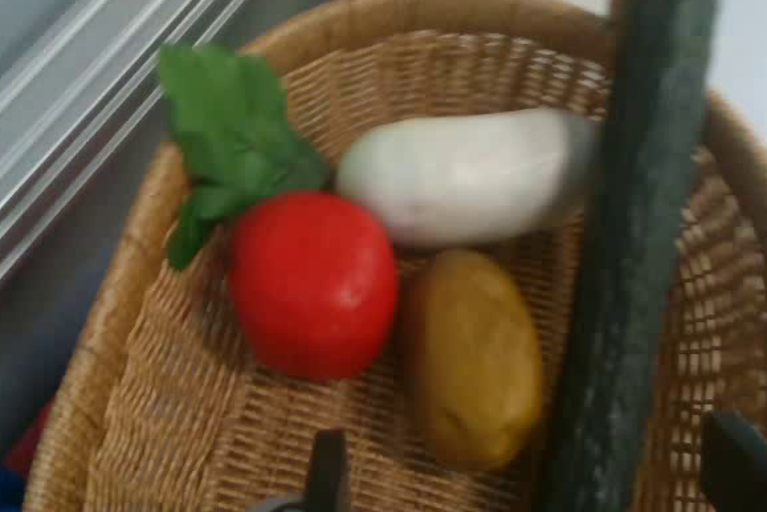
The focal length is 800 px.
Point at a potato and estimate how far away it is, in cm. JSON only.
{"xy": [473, 358], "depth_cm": 29.9}
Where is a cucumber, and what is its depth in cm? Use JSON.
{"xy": [631, 285], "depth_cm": 30.4}
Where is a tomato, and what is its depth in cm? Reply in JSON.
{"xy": [314, 285], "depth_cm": 29.9}
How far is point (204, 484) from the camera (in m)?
0.331
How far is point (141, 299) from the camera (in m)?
0.309
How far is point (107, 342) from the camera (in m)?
0.289
